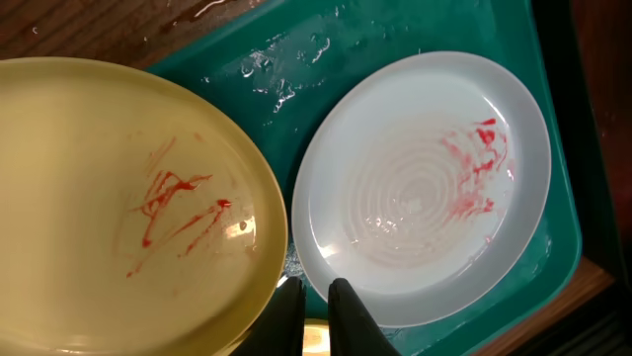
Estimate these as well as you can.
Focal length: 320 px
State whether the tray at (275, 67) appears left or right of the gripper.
Left
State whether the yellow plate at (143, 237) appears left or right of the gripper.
Left
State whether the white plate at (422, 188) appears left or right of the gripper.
Right
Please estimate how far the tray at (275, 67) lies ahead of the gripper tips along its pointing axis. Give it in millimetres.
Approx. 120 millimetres
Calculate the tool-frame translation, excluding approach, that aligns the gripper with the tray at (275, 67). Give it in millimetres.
23 millimetres left, 49 millimetres up
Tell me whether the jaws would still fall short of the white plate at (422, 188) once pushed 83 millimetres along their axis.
Yep
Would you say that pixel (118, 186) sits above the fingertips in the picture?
Yep
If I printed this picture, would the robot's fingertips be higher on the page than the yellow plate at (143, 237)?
Nope
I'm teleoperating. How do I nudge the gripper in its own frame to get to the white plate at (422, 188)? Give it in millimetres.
73 millimetres right, 32 millimetres down, 127 millimetres forward
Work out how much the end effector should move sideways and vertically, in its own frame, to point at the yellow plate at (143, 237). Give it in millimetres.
97 millimetres left, 37 millimetres down
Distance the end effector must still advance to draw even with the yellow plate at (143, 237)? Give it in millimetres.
Approx. 76 millimetres
